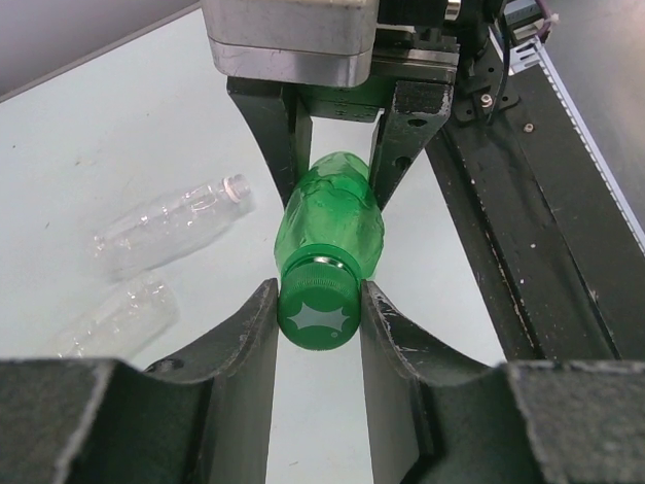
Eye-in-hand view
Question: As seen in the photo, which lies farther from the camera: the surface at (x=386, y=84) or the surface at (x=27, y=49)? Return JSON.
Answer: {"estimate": "surface at (x=27, y=49)"}

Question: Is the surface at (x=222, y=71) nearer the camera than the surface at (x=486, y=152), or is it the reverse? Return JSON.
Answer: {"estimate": "surface at (x=222, y=71)"}

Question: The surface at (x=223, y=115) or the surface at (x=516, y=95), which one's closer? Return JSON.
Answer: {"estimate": "surface at (x=516, y=95)"}

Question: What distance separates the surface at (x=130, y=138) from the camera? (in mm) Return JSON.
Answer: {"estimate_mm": 575}

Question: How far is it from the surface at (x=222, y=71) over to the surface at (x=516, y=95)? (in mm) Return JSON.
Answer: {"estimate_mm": 419}

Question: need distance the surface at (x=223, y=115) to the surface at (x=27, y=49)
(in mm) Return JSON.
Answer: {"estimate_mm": 409}

